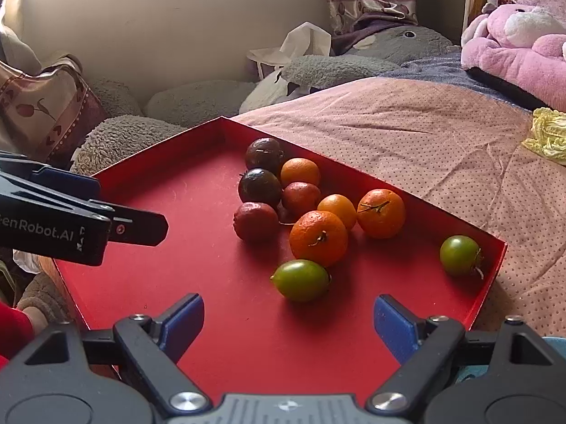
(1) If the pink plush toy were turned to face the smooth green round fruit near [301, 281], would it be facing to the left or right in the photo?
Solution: left
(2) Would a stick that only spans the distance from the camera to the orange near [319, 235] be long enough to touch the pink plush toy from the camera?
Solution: no
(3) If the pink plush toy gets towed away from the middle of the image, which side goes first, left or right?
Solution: right
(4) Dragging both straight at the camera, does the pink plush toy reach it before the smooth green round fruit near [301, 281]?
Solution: no
